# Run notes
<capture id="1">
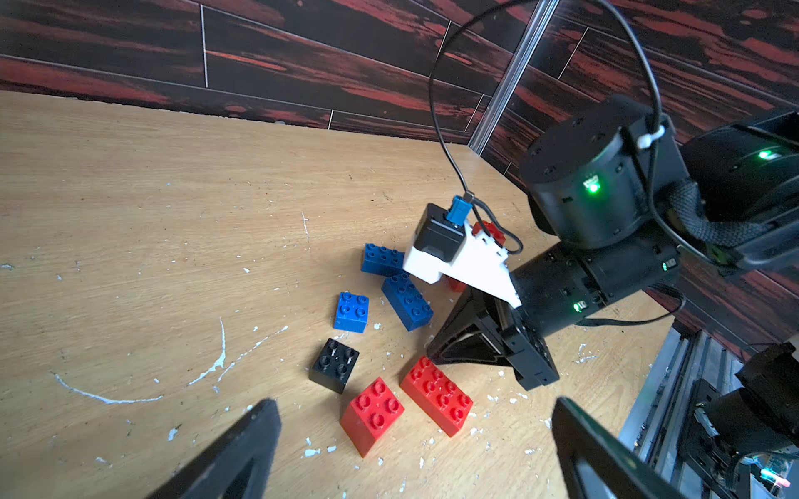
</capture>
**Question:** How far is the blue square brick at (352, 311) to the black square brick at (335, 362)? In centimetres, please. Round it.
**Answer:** 6 cm

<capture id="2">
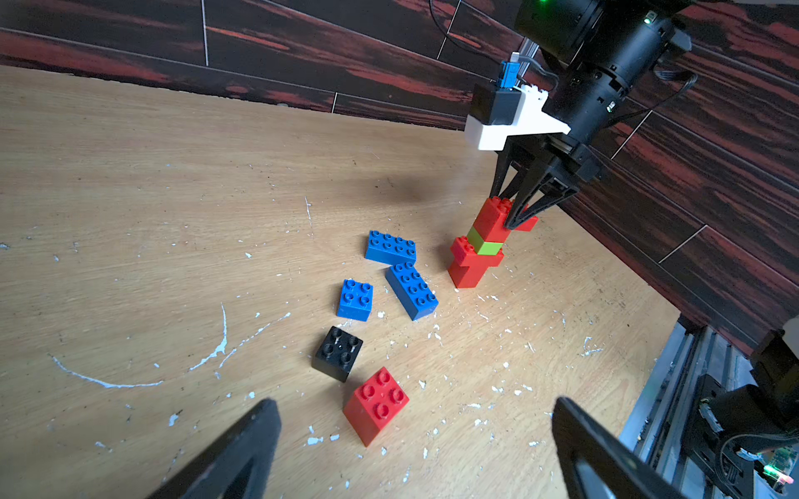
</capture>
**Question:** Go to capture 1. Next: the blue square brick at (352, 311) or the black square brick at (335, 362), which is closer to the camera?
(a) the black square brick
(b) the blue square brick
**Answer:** a

